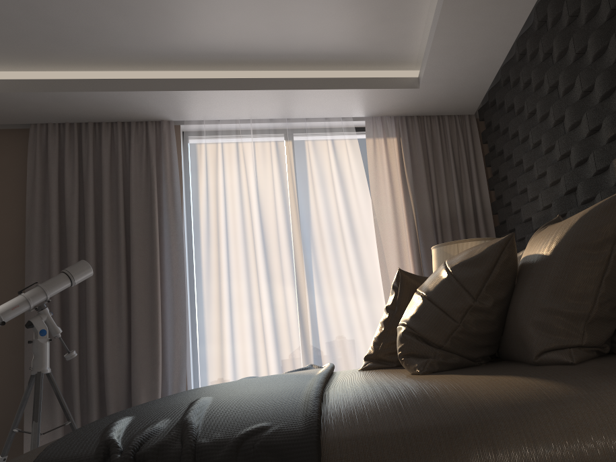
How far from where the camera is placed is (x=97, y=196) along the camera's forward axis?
14.9ft

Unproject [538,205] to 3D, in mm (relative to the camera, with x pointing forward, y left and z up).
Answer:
(3596, -1456, 163)

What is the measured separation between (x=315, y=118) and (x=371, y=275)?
1341 millimetres

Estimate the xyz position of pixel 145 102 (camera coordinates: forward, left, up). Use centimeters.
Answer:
(429, 112, 90)

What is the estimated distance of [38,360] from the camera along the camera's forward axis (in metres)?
3.64

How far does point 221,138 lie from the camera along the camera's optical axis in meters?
4.74

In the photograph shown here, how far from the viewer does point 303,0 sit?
135 inches

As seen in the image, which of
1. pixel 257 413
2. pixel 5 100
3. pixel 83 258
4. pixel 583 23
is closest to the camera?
pixel 257 413

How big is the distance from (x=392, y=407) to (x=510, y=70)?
3096 mm

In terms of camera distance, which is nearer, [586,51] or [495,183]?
[586,51]

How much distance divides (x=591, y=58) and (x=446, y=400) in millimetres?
2013

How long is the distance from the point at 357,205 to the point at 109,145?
1.89 metres

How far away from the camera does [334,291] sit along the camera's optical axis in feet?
15.0

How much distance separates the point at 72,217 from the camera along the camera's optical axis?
441 centimetres

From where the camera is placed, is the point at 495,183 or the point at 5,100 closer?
the point at 5,100

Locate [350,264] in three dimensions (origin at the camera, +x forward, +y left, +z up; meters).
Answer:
(4.64, -0.33, -0.26)

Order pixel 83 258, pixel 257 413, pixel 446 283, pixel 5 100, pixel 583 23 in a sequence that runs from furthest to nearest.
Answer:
pixel 83 258
pixel 5 100
pixel 583 23
pixel 446 283
pixel 257 413

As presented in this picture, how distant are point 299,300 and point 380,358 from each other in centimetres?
217

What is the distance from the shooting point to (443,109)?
4.75m

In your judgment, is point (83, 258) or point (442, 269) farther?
point (83, 258)

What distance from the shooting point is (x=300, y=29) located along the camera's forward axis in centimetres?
375

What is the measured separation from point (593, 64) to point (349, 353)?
2.74m

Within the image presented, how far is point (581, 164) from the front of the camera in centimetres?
288
